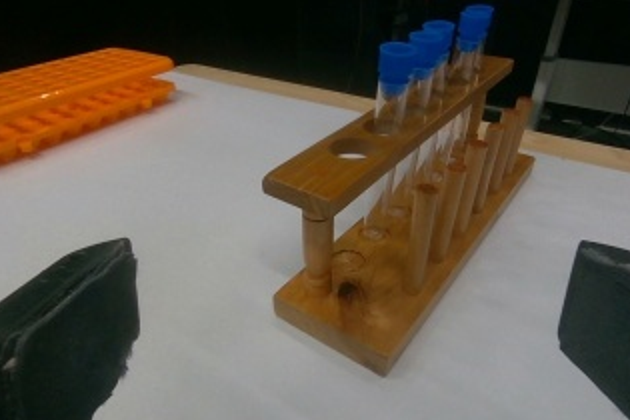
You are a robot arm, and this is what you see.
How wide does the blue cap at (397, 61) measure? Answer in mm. 15
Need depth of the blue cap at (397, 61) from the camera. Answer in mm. 193
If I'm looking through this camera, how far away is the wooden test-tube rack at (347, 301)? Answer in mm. 219
